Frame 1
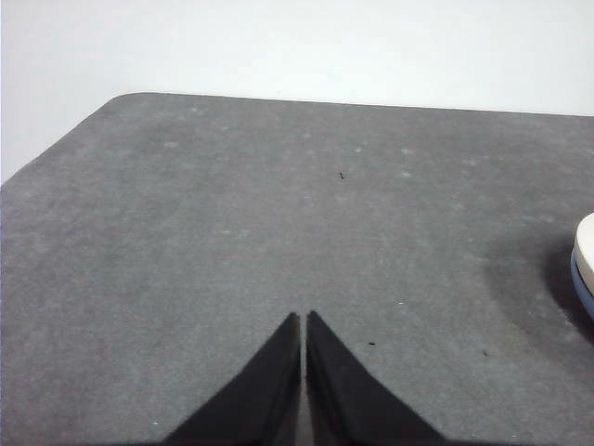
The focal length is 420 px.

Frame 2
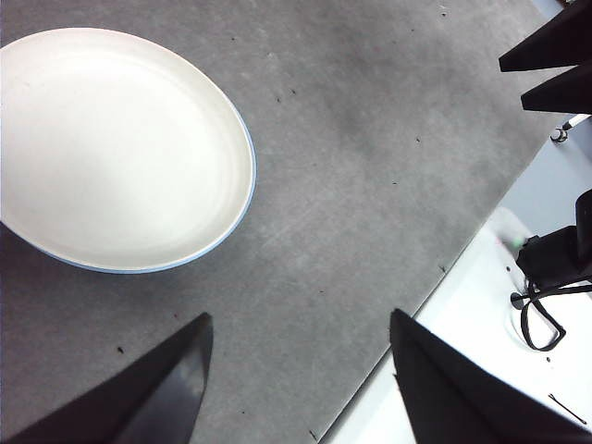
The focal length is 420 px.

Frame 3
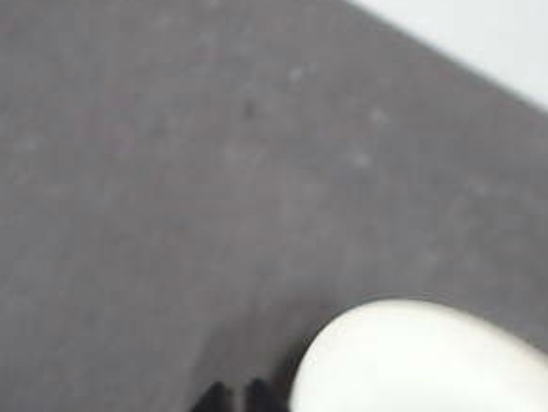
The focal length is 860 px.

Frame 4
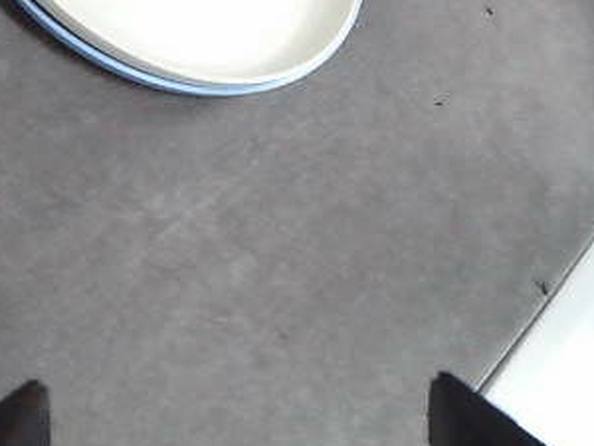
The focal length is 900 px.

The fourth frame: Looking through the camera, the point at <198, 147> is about 392 millimetres away.
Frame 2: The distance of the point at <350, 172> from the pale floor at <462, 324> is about 196 millimetres.
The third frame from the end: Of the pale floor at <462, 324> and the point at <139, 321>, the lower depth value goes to the point at <139, 321>.
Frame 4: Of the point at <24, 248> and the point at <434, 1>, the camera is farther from the point at <434, 1>.
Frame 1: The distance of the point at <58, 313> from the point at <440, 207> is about 343 millimetres.
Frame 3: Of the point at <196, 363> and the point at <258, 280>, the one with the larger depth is the point at <258, 280>.
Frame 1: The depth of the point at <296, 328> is 108 millimetres.
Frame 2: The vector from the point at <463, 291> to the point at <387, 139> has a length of 190 millimetres.
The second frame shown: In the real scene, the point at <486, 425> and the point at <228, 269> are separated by 294 millimetres, point to point.
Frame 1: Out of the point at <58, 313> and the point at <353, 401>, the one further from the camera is the point at <58, 313>.
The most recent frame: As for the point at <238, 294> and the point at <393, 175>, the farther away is the point at <393, 175>.
